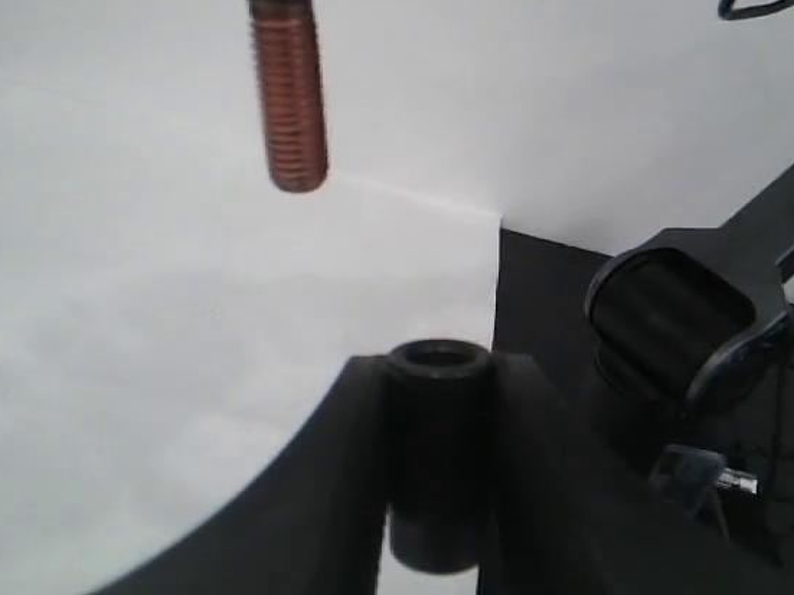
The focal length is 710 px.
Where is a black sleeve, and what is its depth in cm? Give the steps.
Position in the image: (437, 467)
Edge pixels: (391, 456), (490, 456)
Span in the image = 490 - 391 = 99 px
True span: about 1.5 cm
Depth = focal length * true span / span in the image = 710 * 1.5 / 99 = 10.8 cm
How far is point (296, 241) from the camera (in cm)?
63.7
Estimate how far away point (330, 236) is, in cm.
65.6
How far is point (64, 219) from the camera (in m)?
0.59
